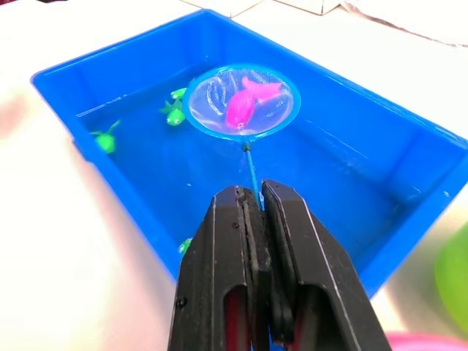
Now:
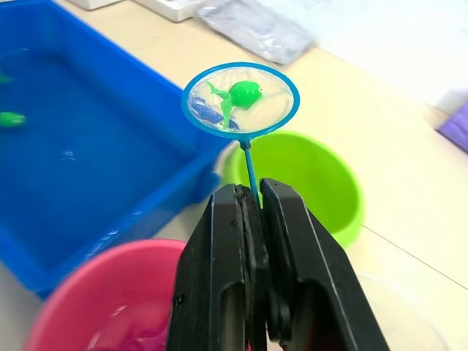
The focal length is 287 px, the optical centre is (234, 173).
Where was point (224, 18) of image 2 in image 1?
[380, 0]
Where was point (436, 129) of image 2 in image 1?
out of view
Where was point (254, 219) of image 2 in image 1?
on the gripper
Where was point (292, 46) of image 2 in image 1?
out of view
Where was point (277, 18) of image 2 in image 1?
out of view
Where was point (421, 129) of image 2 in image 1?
out of view
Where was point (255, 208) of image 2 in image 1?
on the gripper
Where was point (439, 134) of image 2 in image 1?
out of view
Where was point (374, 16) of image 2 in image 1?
out of view
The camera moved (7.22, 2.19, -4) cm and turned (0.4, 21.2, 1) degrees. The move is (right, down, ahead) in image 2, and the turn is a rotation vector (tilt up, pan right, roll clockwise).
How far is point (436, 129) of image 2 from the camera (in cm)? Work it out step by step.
In image 1: out of view, so can't triangulate
Estimated depth ≈ 54.3 cm
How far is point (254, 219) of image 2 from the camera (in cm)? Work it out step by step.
In image 1: it moves with the camera, so can't triangulate
Estimated depth ≈ 7.2 cm
